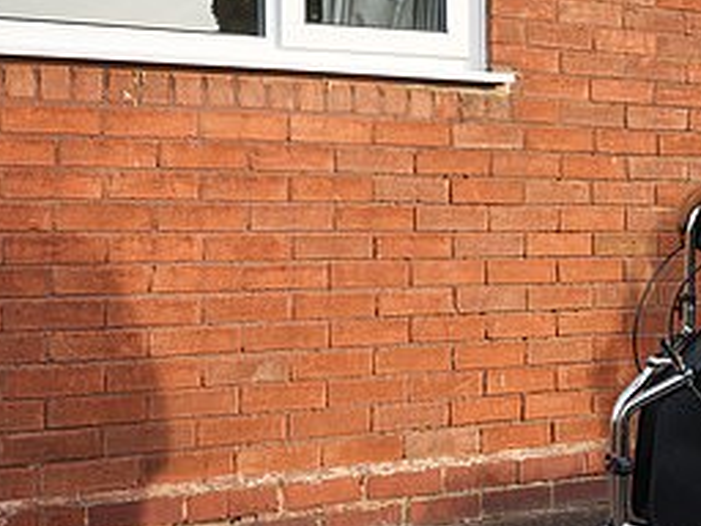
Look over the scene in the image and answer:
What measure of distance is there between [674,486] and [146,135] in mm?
2007

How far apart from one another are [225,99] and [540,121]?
1.13m

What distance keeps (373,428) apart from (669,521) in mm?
1676

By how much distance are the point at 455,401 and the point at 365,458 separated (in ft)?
1.21

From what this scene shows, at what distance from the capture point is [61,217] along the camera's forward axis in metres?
4.00

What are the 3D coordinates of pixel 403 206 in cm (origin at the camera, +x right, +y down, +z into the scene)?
(18, -19, 441)

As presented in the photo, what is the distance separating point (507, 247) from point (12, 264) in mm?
1625

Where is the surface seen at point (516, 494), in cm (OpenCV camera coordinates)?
(58, 80, 459)

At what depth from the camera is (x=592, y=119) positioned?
4663mm

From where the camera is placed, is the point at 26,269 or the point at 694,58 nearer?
the point at 26,269

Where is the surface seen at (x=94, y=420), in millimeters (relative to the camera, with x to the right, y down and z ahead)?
(-749, 464, 4066)

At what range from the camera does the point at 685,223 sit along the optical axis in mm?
3087

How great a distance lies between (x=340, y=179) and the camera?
4.32 metres

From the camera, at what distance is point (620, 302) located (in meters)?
4.73

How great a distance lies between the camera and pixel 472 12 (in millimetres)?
4535

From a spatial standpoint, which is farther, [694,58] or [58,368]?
[694,58]

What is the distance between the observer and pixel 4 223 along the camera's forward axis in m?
3.94

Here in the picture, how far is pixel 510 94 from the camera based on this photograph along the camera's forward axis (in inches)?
178

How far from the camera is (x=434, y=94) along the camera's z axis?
4.42 m

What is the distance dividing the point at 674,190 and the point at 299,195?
1.46m
